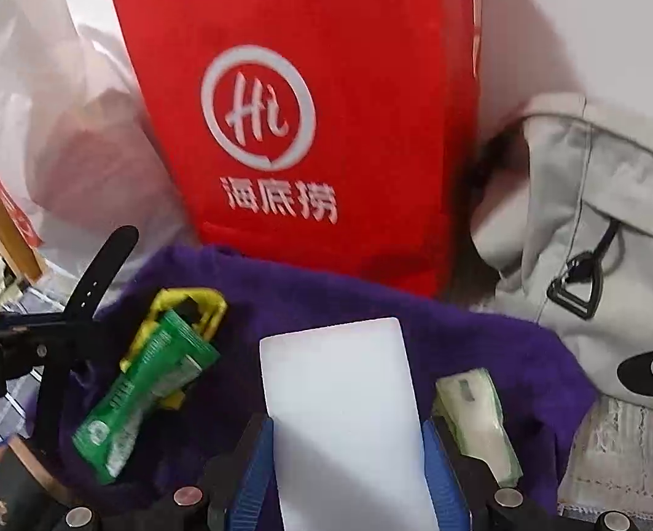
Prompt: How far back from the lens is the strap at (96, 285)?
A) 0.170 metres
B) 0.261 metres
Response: A

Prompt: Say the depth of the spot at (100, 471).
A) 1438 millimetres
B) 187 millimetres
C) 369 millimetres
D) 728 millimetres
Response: B

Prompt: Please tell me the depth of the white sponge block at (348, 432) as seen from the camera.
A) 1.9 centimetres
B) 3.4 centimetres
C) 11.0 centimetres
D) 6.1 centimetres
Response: C

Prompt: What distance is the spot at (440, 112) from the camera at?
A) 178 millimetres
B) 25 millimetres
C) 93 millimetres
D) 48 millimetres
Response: A

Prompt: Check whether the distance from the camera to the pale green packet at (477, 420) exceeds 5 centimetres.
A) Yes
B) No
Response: A

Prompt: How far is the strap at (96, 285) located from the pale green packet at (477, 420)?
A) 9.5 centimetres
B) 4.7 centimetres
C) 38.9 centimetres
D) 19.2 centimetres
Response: D

